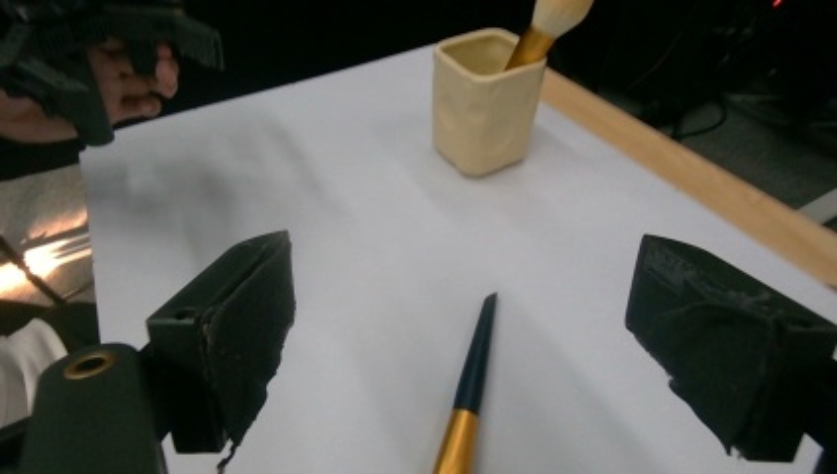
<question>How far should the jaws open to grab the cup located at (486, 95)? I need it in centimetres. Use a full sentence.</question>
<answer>The real width of the cup located at (486, 95) is roughly 9.6 centimetres.</answer>
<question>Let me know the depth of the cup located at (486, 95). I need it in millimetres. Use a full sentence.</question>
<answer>From the lens, the cup located at (486, 95) is about 356 millimetres away.</answer>
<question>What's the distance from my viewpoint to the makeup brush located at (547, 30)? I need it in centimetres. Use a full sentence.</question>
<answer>In camera coordinates, the makeup brush located at (547, 30) has a depth of 34.3 centimetres.</answer>
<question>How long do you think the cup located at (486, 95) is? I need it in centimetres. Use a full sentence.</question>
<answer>The span of the cup located at (486, 95) along its longest direction is 13.7 centimetres.</answer>
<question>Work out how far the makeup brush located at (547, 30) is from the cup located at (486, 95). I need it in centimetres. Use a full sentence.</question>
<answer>A straight line from the makeup brush located at (547, 30) to the cup located at (486, 95) would be 6.9 centimetres long.</answer>
